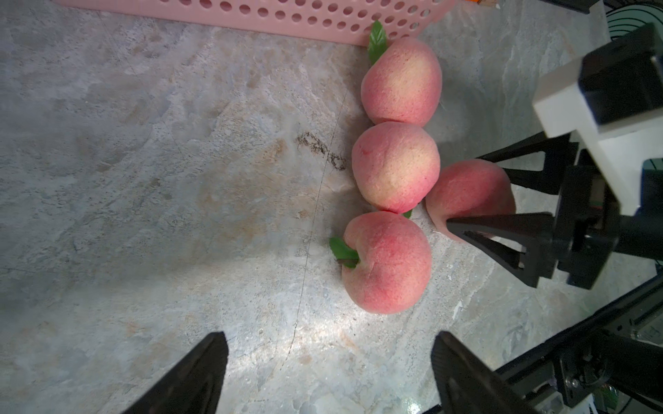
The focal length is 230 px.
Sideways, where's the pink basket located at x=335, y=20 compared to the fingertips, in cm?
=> 0.7 cm right.
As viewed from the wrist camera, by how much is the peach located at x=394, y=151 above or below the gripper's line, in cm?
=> 4.4 cm up relative to the gripper axis.
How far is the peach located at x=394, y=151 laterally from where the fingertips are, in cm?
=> 5.3 cm right.
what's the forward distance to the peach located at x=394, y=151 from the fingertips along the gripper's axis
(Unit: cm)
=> 12.2 cm more.
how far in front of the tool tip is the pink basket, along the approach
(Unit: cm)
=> Roughly 20.7 cm.
